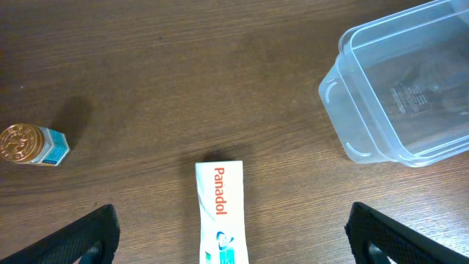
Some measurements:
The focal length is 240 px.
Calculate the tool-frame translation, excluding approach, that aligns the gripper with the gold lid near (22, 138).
209 millimeters to the left, 34 millimeters down
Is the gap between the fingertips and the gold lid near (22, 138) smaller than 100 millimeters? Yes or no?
no
